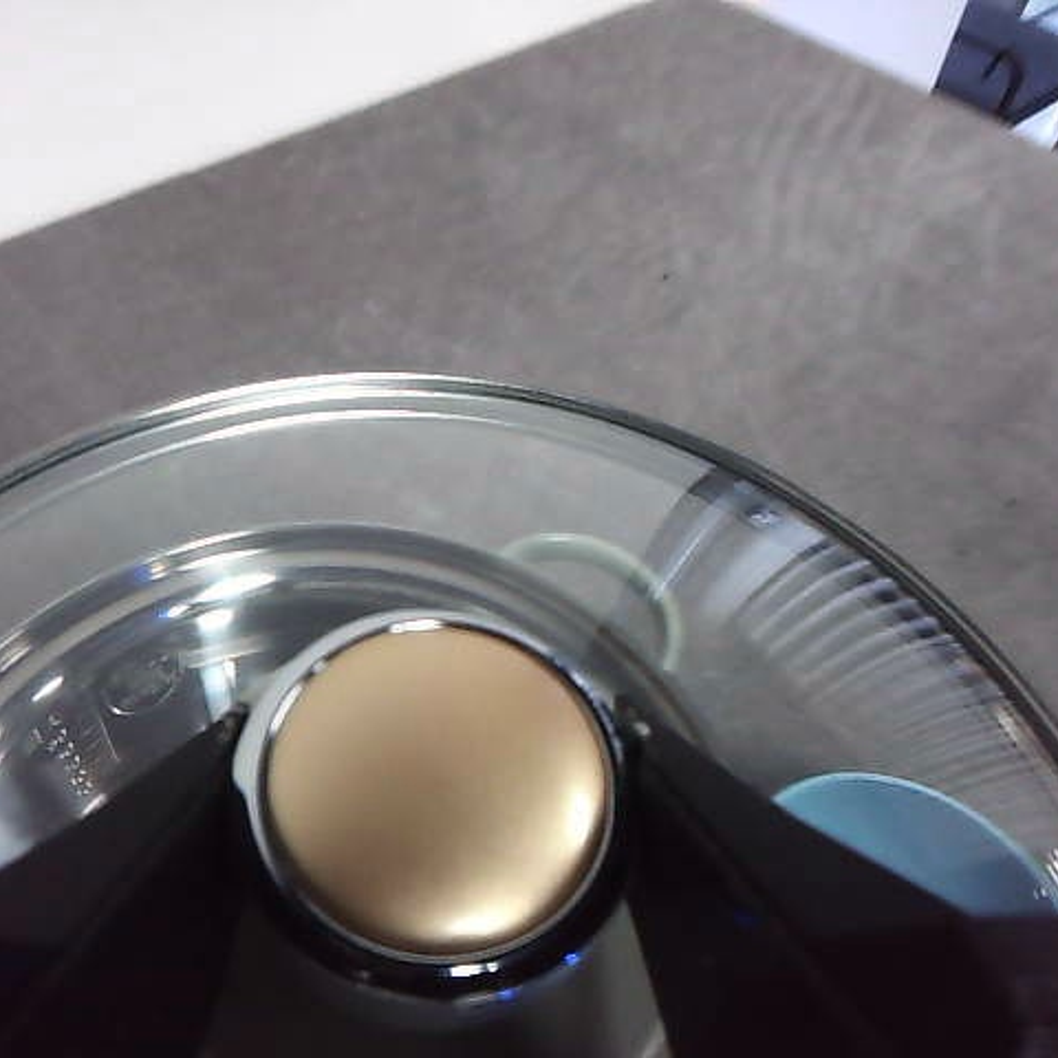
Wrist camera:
Query: If the round gold-looking knob were exchanged with the lid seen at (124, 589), would the round gold-looking knob have to travel leftward in the camera's view?
Result: yes
Query: Someone directly behind the camera, looking where it looks, wants to face the lid. Should they turn right or left?
Result: left
Query: If the two objects were actually the same size, which would look bigger in the image, the lid or the round gold-looking knob?
Result: the round gold-looking knob
Query: Suppose a sound pulse were emitted from the camera. Which would it hit later, the round gold-looking knob or the lid?
Result: the lid
